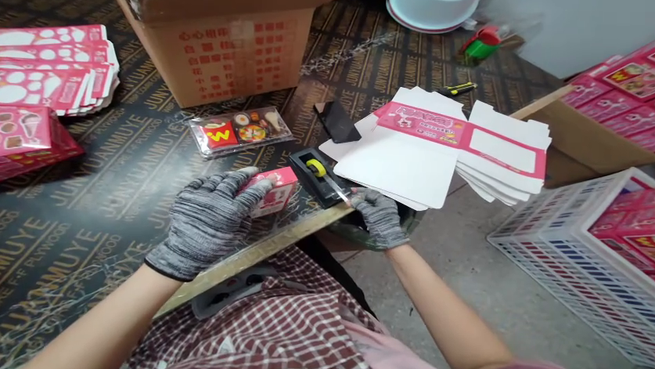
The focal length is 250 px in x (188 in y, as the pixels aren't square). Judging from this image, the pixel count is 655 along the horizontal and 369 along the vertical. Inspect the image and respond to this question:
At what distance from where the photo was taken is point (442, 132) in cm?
61.9

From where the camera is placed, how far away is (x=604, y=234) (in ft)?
3.630

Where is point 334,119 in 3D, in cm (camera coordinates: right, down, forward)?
(1.5, -21.2, 59.9)

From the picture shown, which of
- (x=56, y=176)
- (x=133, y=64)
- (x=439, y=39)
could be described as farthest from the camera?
(x=439, y=39)

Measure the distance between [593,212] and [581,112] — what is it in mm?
573

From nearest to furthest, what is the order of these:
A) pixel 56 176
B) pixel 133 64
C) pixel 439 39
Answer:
1. pixel 56 176
2. pixel 133 64
3. pixel 439 39

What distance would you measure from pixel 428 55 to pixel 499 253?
1212mm

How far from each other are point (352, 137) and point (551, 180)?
4.803ft

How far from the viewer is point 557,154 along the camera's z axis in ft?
4.523

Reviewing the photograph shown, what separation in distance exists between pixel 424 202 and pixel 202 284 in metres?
0.429

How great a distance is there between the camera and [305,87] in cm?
62.2

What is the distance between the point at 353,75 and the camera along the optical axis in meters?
0.687

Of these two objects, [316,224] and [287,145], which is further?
[287,145]

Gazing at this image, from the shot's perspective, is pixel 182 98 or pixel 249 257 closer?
pixel 249 257

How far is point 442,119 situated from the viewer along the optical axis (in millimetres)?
642

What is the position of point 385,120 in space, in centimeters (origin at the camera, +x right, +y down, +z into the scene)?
(14.1, -21.1, 61.8)

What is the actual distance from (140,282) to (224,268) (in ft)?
0.610

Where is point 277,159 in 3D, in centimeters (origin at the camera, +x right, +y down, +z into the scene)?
(-10.7, -7.1, 51.9)

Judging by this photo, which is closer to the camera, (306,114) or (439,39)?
(306,114)

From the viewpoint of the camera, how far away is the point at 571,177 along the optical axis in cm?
139.5

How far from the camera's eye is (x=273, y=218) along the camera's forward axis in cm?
46.9

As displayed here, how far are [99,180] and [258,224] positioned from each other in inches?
12.24

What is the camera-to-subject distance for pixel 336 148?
56.2 centimetres
